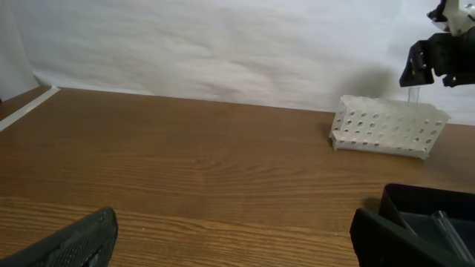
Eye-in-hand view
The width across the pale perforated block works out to 4.0 inches.
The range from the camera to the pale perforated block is 17.4 inches.
